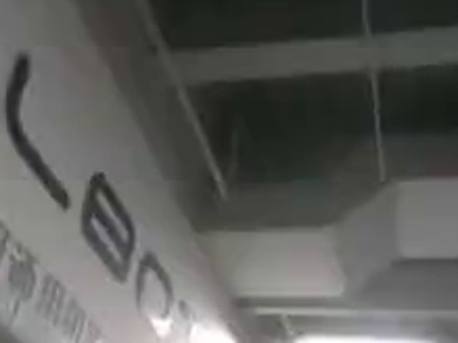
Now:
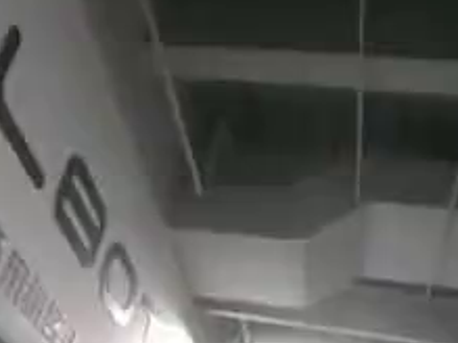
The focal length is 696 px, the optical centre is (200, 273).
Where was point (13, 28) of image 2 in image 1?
[21, 56]
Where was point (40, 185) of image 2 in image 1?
[66, 205]
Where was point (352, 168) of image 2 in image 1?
[374, 149]
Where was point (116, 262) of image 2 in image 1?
[149, 273]
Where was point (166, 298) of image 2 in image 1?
[203, 302]
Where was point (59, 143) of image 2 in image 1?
[80, 162]
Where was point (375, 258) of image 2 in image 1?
[409, 236]
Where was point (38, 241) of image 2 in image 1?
[70, 261]
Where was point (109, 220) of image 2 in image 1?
[138, 232]
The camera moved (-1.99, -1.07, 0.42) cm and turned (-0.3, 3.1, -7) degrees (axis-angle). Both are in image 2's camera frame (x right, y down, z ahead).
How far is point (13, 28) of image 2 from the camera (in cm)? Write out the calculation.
Match in image 1: (21, 56)
Lens distortion: small
Without the rotation = (21, 56) rotated by (0.3, -3.1, 7) degrees = (9, 26)
Parallax in x = 9 - 13 = -4 px, too small to triangulate
Estimated depth ~ 291.0 cm
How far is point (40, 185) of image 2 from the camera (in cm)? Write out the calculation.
Match in image 1: (66, 205)
Lens distortion: small
Without the rotation = (66, 205) rotated by (0.3, -3.1, 7) degrees = (36, 182)
Parallax in x = 36 - 40 = -4 px, too small to triangulate
Estimated depth ~ 332.5 cm
